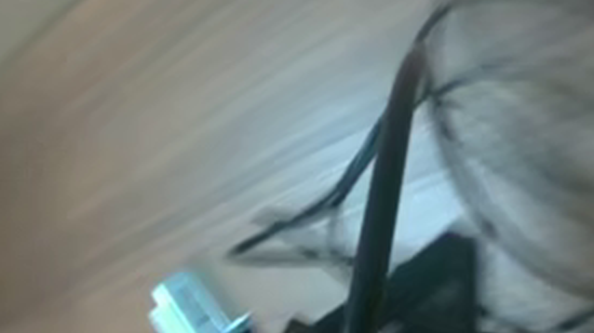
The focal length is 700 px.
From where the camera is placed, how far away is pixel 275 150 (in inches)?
19.49

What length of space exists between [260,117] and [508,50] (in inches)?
7.76

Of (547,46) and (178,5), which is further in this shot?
(178,5)

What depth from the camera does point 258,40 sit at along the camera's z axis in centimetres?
50.7

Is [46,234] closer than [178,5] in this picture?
No

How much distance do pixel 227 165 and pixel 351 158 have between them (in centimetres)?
11.9

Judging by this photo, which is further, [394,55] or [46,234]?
[46,234]

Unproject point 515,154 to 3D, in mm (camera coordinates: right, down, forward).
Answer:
(116, -6, 368)

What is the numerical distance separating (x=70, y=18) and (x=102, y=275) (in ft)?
0.829

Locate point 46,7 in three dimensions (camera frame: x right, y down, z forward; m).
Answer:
(-0.247, -0.158, 0.697)

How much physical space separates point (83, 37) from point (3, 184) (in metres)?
0.216

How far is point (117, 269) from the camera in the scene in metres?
0.632

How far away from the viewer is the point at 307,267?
474 millimetres

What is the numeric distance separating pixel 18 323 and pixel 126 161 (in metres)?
0.257

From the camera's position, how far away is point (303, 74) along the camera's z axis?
0.476m

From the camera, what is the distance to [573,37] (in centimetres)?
34.5

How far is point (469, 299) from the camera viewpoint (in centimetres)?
25.9

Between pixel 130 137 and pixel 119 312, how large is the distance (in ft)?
0.497

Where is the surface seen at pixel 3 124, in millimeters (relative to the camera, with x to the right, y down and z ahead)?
(-325, -48, 794)

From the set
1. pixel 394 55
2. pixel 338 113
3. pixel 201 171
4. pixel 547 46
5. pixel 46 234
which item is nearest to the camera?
pixel 547 46

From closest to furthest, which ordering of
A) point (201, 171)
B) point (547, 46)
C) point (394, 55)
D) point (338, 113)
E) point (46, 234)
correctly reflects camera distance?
point (547, 46) < point (394, 55) < point (338, 113) < point (201, 171) < point (46, 234)

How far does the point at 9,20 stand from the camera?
70.8 centimetres

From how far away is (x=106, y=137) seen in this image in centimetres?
64.5
